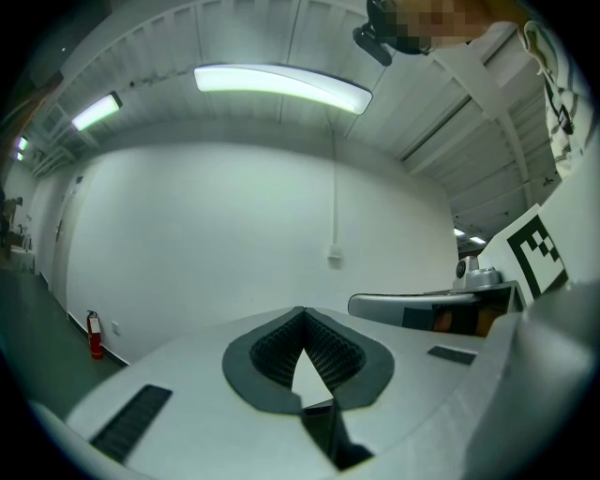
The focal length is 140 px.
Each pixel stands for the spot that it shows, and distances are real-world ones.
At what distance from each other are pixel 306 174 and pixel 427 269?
152.9cm

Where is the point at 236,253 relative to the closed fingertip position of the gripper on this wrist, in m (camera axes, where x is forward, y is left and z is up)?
(0.754, 0.433, -0.049)

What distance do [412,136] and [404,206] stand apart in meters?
0.829

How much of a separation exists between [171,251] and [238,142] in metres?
1.053

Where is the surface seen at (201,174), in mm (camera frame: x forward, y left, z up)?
(933, 808, 504)

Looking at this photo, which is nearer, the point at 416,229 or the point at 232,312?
the point at 232,312

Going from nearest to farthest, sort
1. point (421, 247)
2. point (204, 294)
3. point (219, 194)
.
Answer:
1. point (204, 294)
2. point (219, 194)
3. point (421, 247)

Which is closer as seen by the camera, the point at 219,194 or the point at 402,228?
the point at 219,194

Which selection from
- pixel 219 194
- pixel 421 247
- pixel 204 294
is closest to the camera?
pixel 204 294

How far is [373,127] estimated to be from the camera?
1172 millimetres

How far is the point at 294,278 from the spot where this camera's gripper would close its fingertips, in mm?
821

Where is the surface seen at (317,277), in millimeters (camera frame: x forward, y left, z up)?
(931, -101, -272)

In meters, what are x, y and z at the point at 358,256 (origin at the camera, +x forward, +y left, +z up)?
(1.033, -0.430, -0.143)

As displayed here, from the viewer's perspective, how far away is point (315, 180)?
43.98 inches

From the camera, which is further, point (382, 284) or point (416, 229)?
point (416, 229)

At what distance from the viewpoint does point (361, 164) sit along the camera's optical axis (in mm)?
1284

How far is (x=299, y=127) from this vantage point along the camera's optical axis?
125.9 centimetres

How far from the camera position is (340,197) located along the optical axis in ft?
3.701

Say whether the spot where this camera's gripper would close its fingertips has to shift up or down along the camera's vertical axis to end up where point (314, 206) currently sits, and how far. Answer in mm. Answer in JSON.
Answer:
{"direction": "up", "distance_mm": 290}

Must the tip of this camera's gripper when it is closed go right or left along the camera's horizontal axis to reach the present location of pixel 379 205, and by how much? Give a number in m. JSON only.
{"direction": "right", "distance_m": 0.704}

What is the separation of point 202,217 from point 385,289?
1.492 m

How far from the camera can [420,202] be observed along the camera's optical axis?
1.371 m

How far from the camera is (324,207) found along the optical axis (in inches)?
42.22

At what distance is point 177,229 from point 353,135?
1.876 meters

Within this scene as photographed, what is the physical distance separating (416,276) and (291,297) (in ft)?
3.942

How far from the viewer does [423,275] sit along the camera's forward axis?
114.4 cm

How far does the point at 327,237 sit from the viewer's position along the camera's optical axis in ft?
3.334
